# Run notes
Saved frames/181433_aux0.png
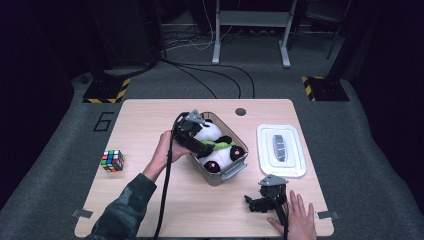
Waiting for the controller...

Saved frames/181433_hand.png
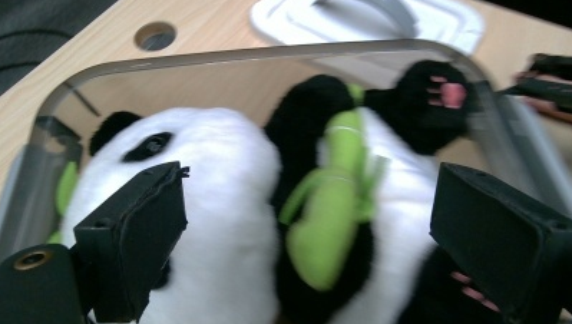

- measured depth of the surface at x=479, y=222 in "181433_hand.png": 3 in
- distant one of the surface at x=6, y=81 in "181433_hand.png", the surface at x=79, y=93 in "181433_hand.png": The surface at x=6, y=81 in "181433_hand.png"
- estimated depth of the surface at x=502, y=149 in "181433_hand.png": 6 in
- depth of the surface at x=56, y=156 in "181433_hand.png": 6 in
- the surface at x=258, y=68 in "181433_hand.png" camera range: 7 in
